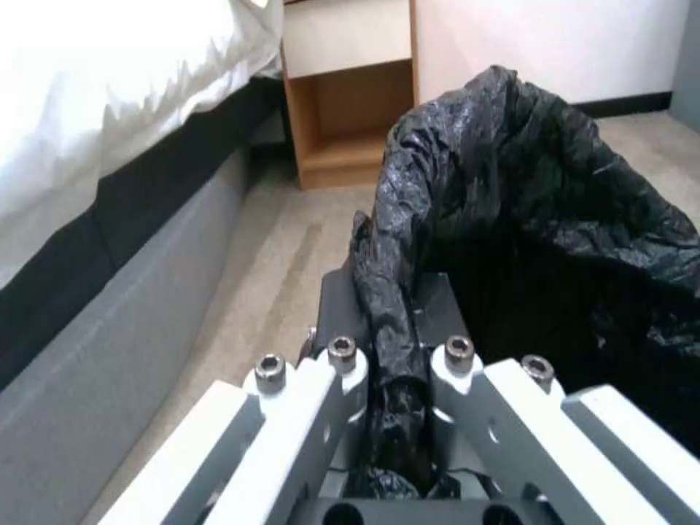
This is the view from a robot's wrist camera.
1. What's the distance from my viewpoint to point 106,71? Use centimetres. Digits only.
45.5
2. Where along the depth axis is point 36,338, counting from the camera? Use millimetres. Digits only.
429
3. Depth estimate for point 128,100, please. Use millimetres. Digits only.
487
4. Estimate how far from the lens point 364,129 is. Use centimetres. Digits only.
132.5
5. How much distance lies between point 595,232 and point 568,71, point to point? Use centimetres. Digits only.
129.0
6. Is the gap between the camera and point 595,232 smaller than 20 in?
yes
